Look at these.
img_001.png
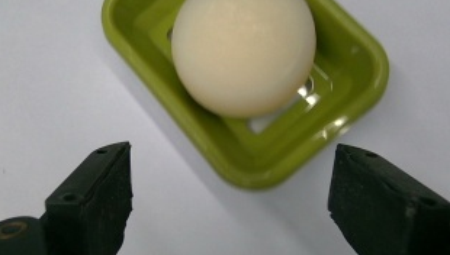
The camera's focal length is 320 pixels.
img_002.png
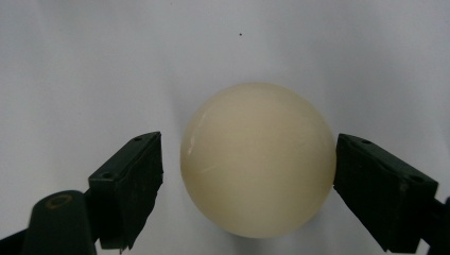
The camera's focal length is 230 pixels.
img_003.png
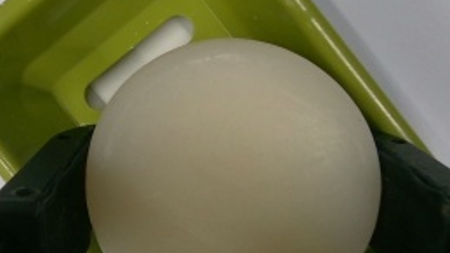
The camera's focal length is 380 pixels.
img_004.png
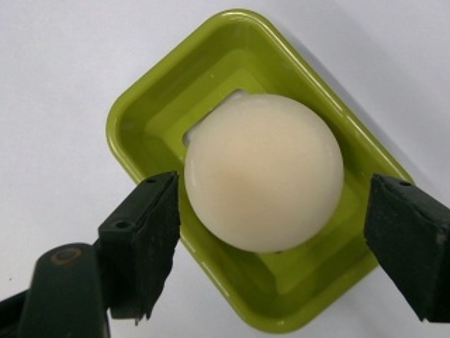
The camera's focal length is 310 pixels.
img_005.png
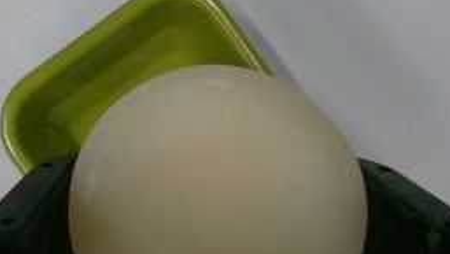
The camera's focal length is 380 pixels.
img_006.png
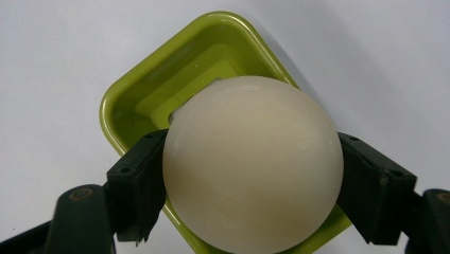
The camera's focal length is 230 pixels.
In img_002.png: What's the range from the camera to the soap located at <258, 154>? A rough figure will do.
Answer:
9 centimetres.
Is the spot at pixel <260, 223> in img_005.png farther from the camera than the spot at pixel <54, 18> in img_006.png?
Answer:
No.
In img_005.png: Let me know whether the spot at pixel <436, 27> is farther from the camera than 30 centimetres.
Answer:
No.
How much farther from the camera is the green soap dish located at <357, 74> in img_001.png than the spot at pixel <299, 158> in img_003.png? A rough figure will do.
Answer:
8 centimetres.
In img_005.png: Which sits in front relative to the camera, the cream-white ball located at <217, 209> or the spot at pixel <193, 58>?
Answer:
The cream-white ball located at <217, 209>.
